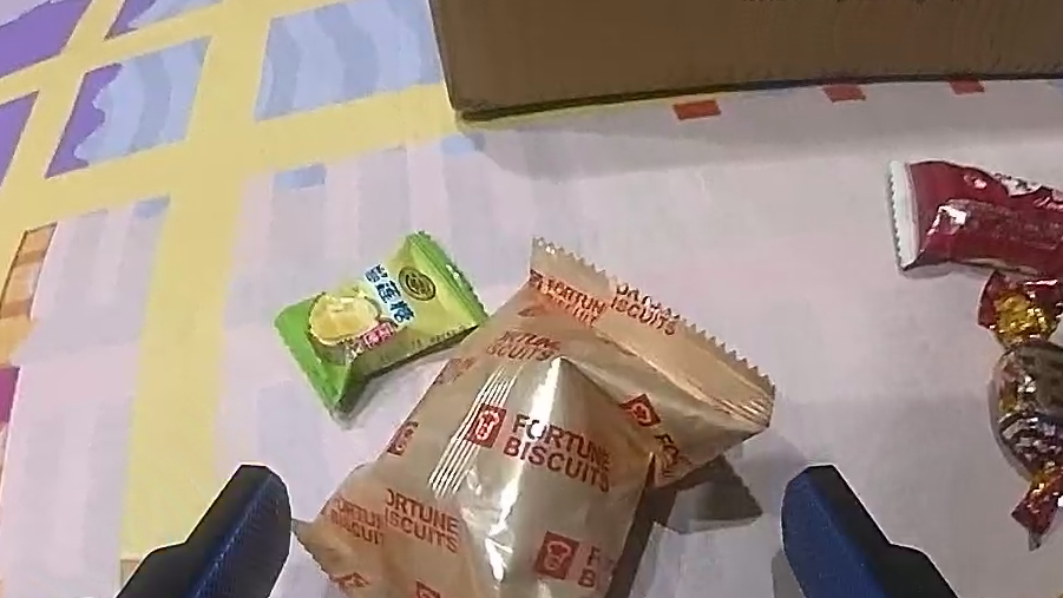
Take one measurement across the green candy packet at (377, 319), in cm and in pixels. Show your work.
True size ≈ 4.5 cm
Edges: (302, 369), (456, 267)
Size in the image = √((456 − 302)² + (369 − 267)²) = 185 px
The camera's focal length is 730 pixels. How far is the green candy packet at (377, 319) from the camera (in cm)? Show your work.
Distance from the camera = focal length × true size ÷ size in the image = 730 × 4.5 ÷ 185 = 17.8 cm
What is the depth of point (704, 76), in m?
0.203
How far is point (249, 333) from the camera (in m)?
0.173
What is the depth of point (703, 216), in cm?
18.4
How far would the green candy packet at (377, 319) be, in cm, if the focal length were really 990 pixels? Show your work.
Distance from the camera = focal length × true size ÷ size in the image = 990 × 4.5 ÷ 185 = 24.1 cm
